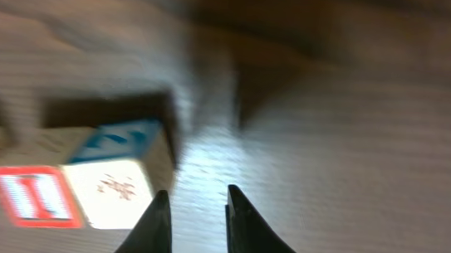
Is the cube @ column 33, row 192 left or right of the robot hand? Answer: left
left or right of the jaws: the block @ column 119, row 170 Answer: left
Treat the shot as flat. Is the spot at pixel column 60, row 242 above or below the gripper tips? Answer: below
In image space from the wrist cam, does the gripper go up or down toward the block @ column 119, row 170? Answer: up
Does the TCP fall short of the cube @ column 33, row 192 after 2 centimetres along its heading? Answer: no
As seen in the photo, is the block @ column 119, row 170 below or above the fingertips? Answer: above
